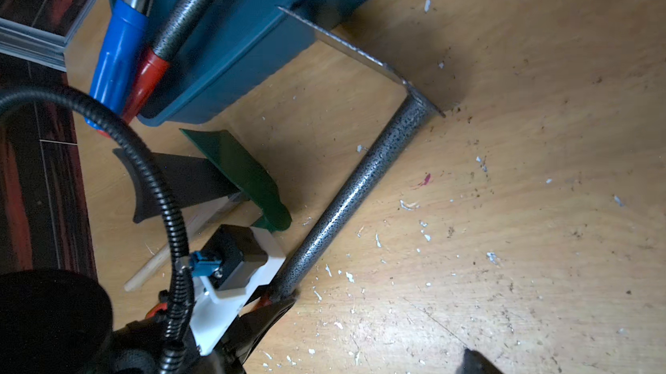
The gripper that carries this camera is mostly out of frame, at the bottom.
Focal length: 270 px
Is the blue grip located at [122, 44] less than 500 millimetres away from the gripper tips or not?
yes
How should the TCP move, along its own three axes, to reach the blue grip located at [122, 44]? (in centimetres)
left 19.1 centimetres; up 10.8 centimetres; forward 21.6 centimetres
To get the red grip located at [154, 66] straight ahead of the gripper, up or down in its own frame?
up
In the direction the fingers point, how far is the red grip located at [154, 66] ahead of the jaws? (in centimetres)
23.8 centimetres
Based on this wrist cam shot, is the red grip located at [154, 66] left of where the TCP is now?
yes
